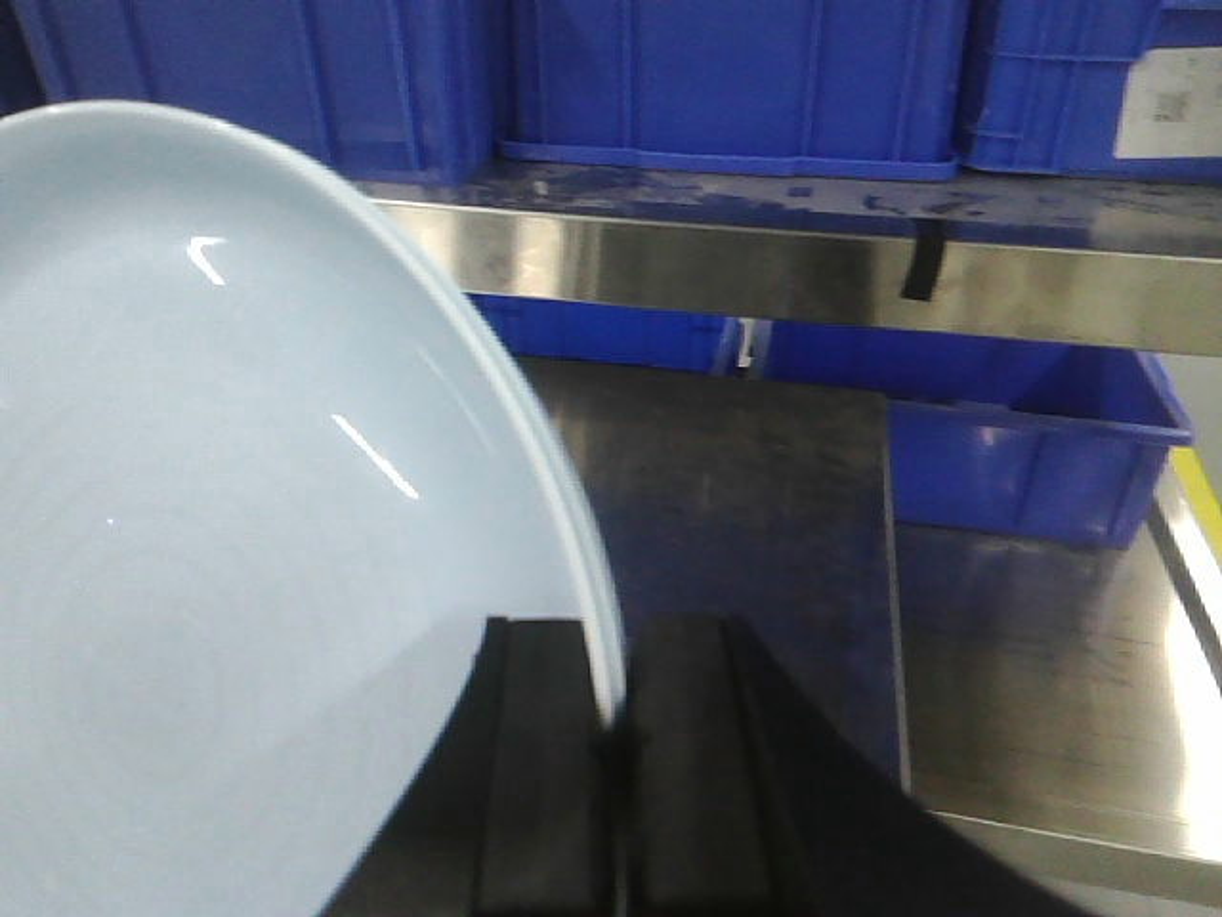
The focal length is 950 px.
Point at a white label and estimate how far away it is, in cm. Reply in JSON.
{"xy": [1169, 100], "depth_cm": 66.4}
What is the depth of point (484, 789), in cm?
8.5
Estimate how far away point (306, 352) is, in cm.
14.9
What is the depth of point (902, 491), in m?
1.138
